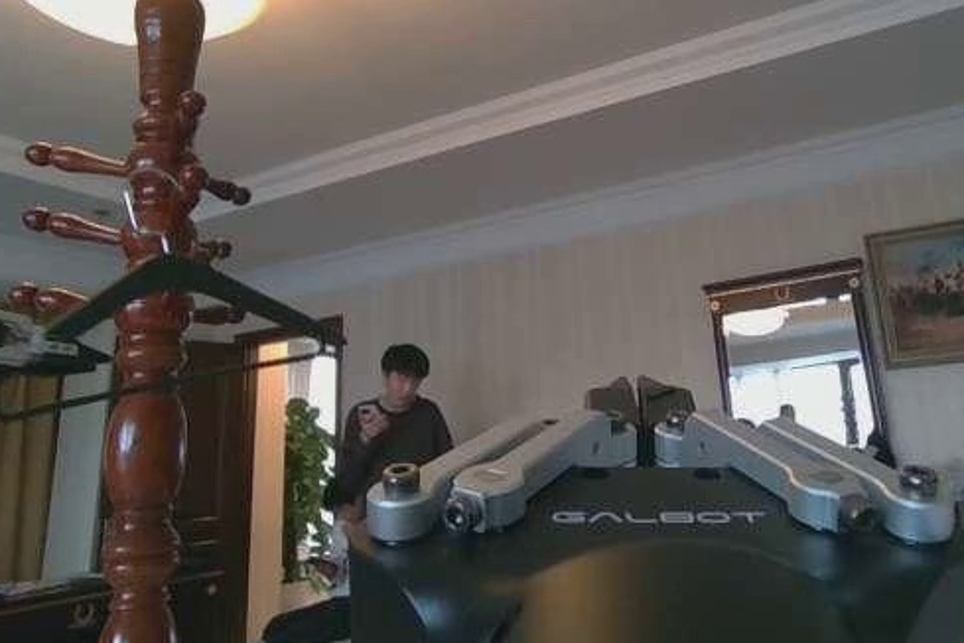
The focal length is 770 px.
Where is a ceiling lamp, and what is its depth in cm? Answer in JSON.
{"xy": [750, 324], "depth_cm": 365.0}
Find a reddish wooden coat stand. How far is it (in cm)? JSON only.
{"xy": [144, 442], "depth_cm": 87.2}
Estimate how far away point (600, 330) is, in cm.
403.2
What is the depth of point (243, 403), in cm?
505.4
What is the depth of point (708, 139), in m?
3.591
